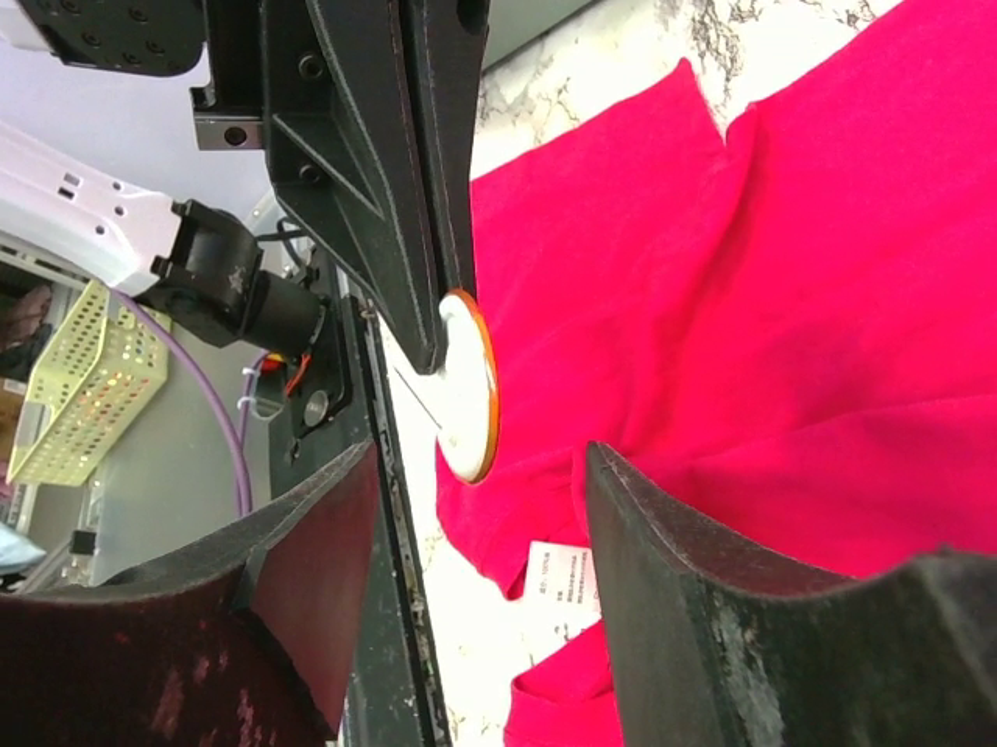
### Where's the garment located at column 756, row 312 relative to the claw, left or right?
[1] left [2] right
2

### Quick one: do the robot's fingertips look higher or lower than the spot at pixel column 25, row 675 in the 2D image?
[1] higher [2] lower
1

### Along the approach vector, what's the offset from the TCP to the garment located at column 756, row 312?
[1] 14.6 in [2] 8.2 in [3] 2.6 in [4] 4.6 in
4

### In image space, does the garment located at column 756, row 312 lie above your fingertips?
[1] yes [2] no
1

